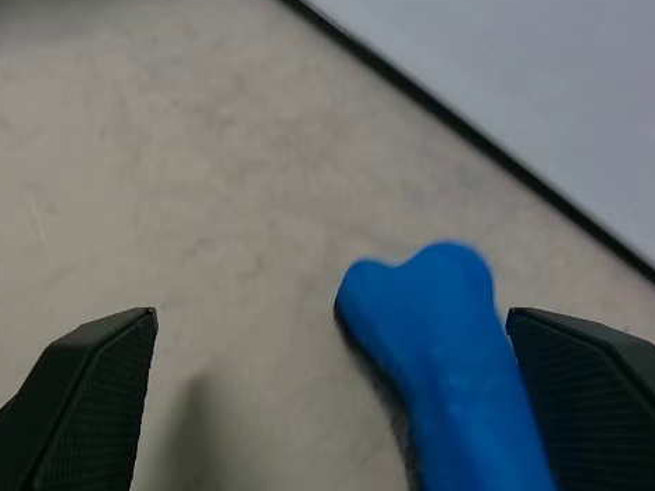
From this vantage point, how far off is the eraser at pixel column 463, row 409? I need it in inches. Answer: 4.4 inches
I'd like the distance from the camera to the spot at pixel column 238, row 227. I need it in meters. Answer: 0.158 meters
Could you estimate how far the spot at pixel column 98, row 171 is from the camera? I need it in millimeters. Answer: 160 millimeters
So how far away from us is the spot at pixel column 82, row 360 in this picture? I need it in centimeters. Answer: 7.0 centimeters
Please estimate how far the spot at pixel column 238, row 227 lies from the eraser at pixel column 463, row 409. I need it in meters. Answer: 0.080 meters
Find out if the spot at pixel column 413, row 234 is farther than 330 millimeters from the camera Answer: no
